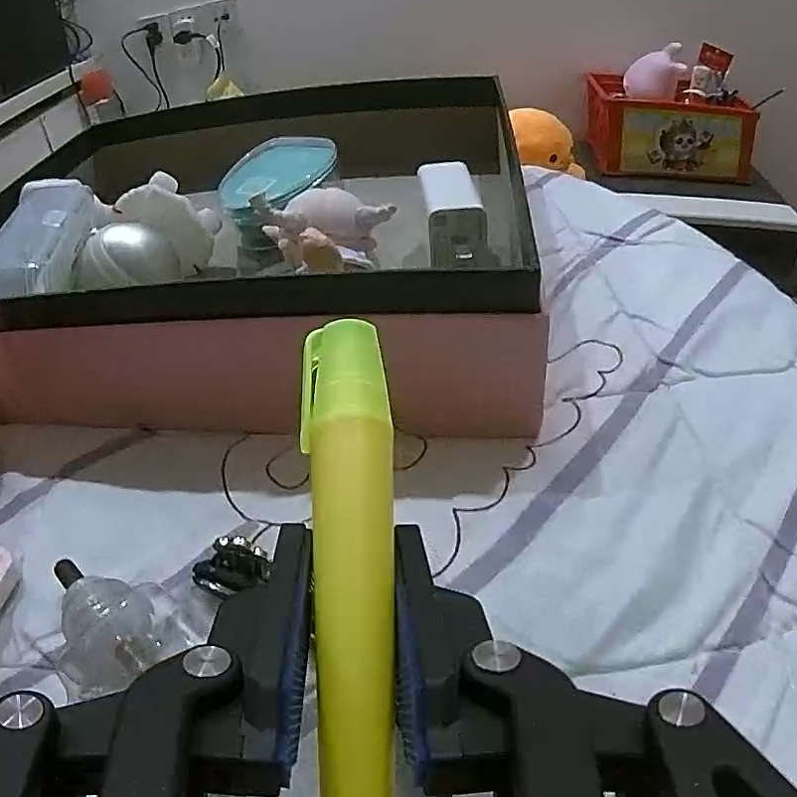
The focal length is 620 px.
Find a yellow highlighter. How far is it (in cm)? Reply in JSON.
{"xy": [348, 433], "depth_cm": 10.8}
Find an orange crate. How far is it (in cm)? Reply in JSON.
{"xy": [635, 138], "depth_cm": 96.8}
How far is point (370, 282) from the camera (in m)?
0.16
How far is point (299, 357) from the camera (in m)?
0.18
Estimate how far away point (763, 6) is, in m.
0.88
